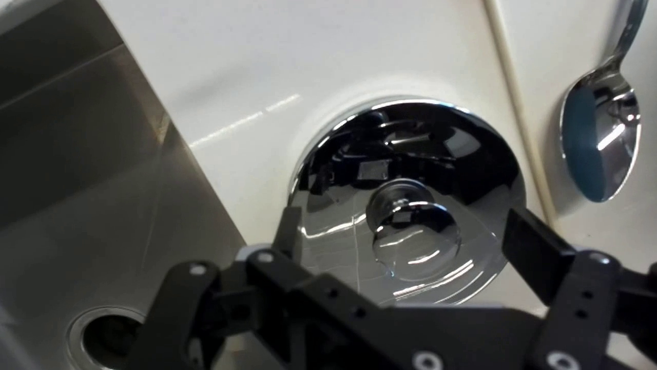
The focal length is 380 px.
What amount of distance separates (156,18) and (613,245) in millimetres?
281

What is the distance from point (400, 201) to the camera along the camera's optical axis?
201 millimetres

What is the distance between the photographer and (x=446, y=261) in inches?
8.82

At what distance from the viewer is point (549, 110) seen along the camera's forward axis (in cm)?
19.8

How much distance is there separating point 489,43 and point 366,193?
9.7 centimetres

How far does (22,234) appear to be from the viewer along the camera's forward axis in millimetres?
395

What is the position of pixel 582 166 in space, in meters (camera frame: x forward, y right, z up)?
(0.183, 0.122, 0.010)

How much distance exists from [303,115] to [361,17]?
5.5 centimetres

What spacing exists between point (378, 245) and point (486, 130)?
8.5 cm

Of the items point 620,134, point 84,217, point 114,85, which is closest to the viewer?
point 620,134

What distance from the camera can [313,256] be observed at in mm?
220

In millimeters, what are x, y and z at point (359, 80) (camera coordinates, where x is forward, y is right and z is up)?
(190, 14, 53)

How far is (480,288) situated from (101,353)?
460 millimetres

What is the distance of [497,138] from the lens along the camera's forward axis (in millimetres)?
190

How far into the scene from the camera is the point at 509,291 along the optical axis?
0.235m

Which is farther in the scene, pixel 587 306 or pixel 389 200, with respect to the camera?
pixel 389 200

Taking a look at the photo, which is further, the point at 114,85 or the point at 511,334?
the point at 114,85

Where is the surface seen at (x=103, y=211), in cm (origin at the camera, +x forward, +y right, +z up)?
(38.6, -23.2, -2.6)

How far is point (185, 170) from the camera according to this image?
37.1 cm

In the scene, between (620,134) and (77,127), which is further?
(77,127)

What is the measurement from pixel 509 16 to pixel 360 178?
0.106 m

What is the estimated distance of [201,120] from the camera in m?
0.194

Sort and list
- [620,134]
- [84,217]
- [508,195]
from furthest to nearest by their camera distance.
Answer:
[84,217] → [508,195] → [620,134]
